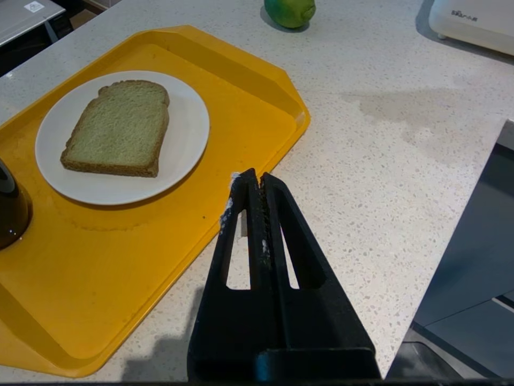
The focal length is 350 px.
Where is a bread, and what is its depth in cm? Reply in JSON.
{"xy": [117, 134], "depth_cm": 39.3}
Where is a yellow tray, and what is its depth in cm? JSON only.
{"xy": [48, 301], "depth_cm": 32.5}
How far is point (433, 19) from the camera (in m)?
0.50
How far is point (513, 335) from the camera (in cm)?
77.1
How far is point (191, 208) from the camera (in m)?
0.38
